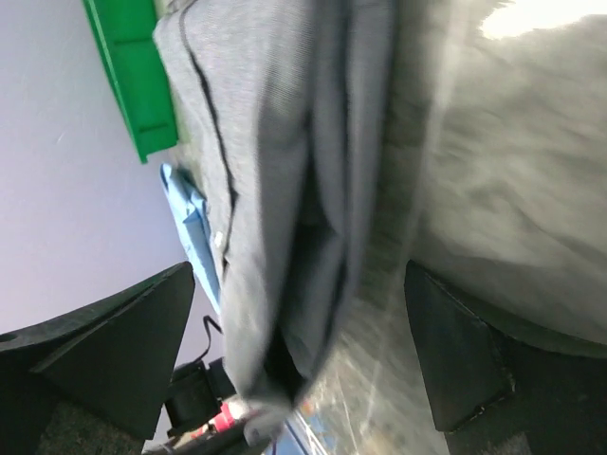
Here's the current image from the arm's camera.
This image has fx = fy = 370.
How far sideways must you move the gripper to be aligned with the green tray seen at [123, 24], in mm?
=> Should be 205 mm left.
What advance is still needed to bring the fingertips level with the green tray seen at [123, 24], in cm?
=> Still 34.9 cm.
